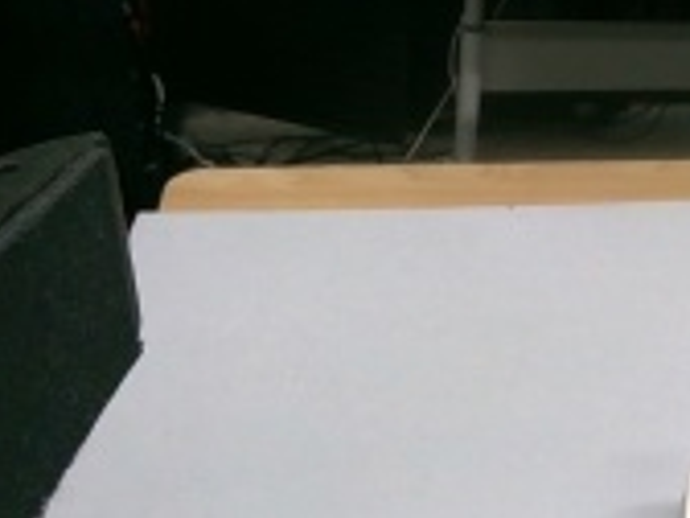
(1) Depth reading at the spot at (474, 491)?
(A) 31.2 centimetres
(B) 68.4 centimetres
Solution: A
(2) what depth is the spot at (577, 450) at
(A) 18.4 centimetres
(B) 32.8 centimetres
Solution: B
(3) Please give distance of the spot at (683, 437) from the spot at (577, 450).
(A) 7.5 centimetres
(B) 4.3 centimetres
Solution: B
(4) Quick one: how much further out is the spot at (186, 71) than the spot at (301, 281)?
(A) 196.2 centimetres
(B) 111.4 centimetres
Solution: A
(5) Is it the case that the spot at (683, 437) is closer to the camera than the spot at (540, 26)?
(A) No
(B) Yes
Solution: B
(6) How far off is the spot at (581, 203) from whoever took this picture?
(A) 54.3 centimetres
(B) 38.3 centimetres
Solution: A
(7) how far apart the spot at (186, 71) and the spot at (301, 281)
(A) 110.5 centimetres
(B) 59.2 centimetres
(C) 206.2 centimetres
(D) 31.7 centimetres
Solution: C
